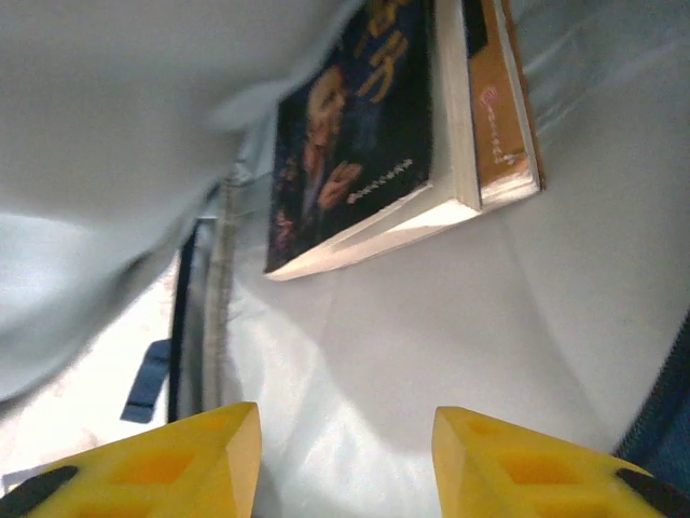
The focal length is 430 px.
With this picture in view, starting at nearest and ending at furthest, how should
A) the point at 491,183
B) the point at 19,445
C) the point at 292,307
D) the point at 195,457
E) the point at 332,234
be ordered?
the point at 195,457 < the point at 491,183 < the point at 332,234 < the point at 292,307 < the point at 19,445

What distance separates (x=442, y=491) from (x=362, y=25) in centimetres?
22.3

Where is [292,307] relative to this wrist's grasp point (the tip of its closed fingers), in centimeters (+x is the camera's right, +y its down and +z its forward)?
(-3.4, -0.7, 18.0)

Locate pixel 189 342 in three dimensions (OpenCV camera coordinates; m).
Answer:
(-0.102, 0.053, 0.278)

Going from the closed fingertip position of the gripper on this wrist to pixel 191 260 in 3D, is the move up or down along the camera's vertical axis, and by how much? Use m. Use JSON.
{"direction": "up", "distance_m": 0.037}

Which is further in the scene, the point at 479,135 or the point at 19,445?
the point at 19,445

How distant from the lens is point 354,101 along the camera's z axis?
218 mm

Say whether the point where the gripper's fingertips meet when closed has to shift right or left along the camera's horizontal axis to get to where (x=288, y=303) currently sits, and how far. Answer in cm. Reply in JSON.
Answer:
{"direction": "left", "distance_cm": 3.7}

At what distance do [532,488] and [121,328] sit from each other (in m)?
0.473

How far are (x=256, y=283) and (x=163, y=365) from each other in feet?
0.446

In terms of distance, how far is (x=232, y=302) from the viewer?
0.307m

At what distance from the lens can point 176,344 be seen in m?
0.273

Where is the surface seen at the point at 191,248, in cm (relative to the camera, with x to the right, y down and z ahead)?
(-11.3, -1.0, 31.3)

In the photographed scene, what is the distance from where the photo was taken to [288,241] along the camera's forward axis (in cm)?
24.8

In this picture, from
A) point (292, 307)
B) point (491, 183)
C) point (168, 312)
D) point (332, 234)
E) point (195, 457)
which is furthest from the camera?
point (168, 312)

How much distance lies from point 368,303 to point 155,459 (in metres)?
0.162

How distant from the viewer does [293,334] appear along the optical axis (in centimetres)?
26.8

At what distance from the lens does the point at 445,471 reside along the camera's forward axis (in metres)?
0.084

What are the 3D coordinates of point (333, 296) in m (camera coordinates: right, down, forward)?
(-0.007, 0.020, 0.250)

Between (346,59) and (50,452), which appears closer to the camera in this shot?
(346,59)

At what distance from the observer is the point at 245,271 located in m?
0.311

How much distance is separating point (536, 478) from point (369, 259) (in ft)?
0.539

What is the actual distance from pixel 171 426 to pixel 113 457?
0.012 metres

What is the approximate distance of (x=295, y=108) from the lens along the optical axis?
0.272 metres

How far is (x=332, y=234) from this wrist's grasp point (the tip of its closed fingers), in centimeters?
12.5

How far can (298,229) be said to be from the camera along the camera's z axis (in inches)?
9.44

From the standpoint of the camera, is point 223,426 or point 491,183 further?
point 491,183
